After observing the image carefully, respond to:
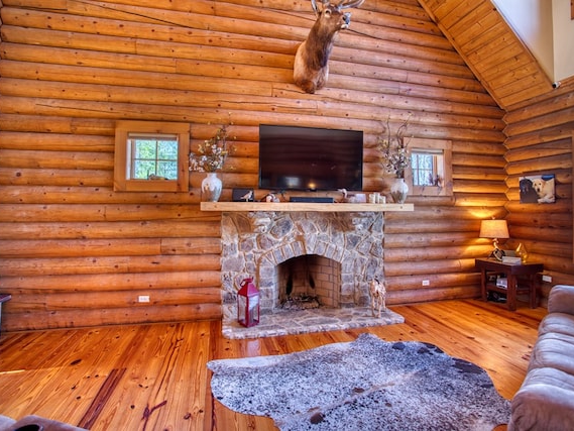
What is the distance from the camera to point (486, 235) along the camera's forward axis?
4364 millimetres

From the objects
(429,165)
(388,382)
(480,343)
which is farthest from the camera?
(429,165)

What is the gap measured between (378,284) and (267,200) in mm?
1736

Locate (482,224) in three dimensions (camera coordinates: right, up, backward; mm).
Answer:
(3022, -140, -4465)

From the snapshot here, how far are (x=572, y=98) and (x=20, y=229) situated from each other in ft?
22.8

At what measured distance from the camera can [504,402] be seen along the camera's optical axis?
2.07 meters

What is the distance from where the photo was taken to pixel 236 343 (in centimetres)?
307

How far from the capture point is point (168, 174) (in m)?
3.68

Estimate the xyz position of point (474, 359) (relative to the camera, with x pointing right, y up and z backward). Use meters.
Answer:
(1.75, -1.34, -2.70)

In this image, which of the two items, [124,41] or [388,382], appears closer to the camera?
[388,382]

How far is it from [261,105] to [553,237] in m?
4.44

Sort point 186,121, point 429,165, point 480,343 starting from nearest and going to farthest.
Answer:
point 480,343 < point 186,121 < point 429,165

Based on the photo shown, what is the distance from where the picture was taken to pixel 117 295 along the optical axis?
139 inches

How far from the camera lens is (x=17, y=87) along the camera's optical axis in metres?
3.36

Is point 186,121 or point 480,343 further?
point 186,121

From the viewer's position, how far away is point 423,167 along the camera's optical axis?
176 inches

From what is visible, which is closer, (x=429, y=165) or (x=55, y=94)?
(x=55, y=94)

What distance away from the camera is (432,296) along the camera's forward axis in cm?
441

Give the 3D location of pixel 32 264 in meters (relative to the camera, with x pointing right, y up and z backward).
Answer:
(-2.86, -0.56, -3.39)

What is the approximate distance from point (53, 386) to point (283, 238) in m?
2.53

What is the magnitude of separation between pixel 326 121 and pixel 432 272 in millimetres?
2738

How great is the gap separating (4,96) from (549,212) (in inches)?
278

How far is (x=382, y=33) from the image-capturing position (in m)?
4.26
